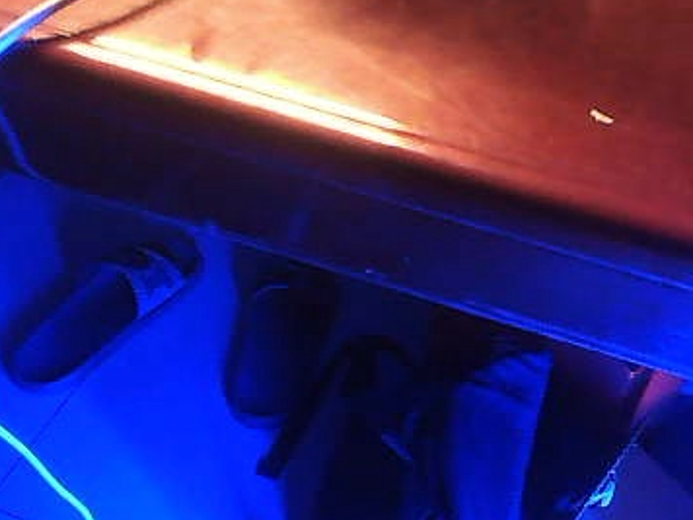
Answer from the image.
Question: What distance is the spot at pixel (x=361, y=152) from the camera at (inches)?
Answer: 11.4in.

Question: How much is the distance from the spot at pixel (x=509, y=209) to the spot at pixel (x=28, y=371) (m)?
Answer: 1.009m.

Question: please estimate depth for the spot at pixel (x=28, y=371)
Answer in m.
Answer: 1.170m.

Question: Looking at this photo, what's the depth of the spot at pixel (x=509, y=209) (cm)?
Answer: 27.9cm.

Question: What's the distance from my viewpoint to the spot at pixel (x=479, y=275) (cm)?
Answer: 30.0cm.

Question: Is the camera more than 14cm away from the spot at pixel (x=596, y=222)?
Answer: Yes.

